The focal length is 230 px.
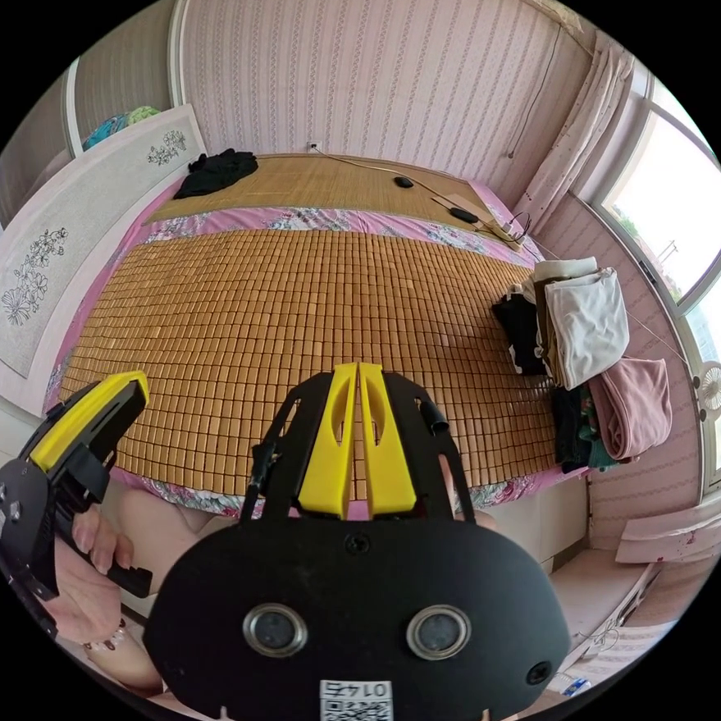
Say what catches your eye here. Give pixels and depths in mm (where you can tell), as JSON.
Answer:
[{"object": "pink folded garment", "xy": [636, 405]}, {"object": "bamboo mat", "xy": [309, 313], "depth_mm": 583}, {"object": "black garment", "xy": [216, 170]}, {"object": "white folded garment", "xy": [592, 323]}, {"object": "bed", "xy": [95, 289]}]

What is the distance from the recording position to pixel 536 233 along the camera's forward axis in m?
1.426

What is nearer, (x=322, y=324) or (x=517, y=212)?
(x=322, y=324)

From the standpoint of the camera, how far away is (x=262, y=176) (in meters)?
0.982

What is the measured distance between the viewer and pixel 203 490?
1.176ft

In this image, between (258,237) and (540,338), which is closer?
(540,338)

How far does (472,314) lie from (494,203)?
1246 mm

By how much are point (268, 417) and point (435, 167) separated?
1982 mm

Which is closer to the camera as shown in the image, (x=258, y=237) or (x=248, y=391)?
(x=248, y=391)

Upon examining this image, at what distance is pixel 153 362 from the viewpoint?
45.5cm

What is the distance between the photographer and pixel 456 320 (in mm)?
646

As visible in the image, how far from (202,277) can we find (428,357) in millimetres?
717

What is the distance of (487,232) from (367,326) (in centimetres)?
92.5

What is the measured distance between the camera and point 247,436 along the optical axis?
0.424 metres

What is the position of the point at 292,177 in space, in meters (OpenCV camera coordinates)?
(-0.368, -0.991, 0.988)

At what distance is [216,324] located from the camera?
0.531 metres

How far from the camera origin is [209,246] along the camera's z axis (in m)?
0.670

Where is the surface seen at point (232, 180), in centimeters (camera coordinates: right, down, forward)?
(-70.9, -99.8, 93.1)
